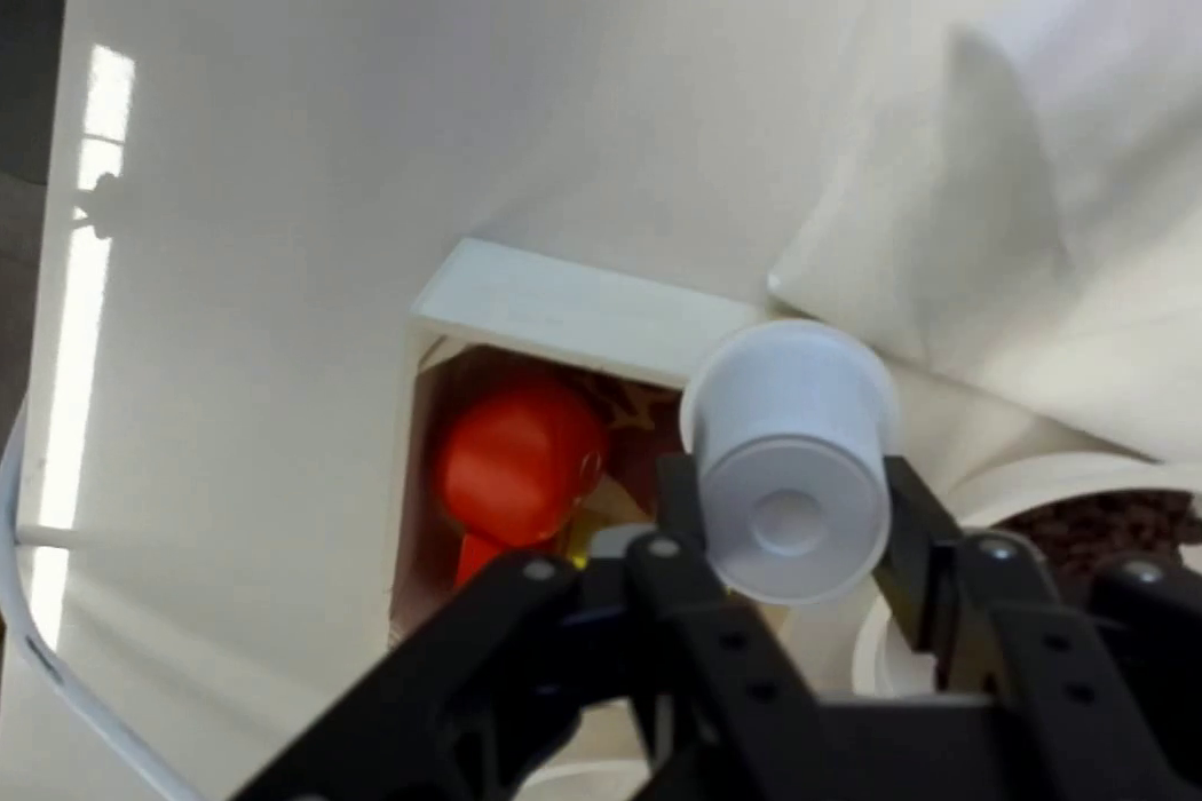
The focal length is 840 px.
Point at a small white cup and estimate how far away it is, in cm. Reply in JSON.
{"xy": [788, 407], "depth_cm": 15.9}
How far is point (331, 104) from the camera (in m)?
0.255
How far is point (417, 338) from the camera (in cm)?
22.4
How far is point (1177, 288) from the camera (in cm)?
25.3
